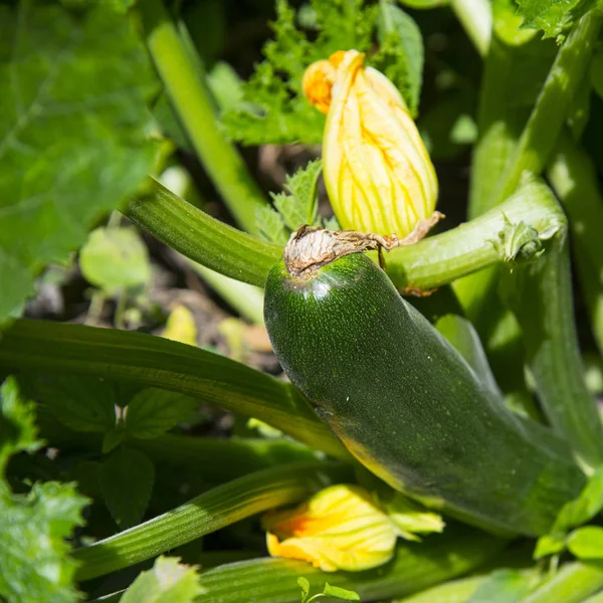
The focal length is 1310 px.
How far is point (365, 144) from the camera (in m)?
0.64
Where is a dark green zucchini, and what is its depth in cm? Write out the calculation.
Position in the image: (412, 401)
Edges: (270, 274), (551, 522)
Span in the image = √((551 − 270)² + (522 − 274)²) = 375 px
Actual span ≈ 17.9 cm
Depth = focal length × actual span ÷ span in the image = 1310 × 17.9 ÷ 375 = 62.5 cm
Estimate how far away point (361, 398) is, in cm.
60.6
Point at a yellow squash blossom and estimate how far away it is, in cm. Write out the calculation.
Position in the image: (369, 149)
Edges: (335, 54), (403, 235)
Span in the image = √((403 − 335)² + (235 − 54)²) = 193 px
Actual span ≈ 9.5 cm
Depth = focal length × actual span ÷ span in the image = 1310 × 9.5 ÷ 193 = 64.5 cm
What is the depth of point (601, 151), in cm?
85.3
